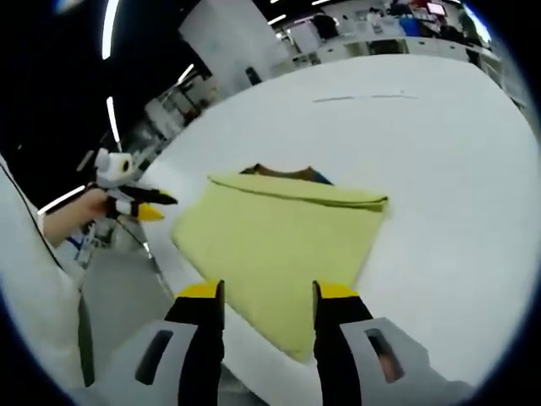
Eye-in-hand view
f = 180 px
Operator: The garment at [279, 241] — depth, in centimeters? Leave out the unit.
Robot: 21.0
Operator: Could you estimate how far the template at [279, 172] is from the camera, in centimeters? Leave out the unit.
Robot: 30.7
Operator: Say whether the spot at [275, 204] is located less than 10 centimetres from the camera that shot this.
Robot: No
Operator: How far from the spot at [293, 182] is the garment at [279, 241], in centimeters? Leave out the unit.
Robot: 9.5
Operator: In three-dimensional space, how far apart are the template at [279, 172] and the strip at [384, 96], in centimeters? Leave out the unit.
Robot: 32.4
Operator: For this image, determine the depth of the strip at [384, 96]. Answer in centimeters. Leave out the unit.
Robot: 30.1
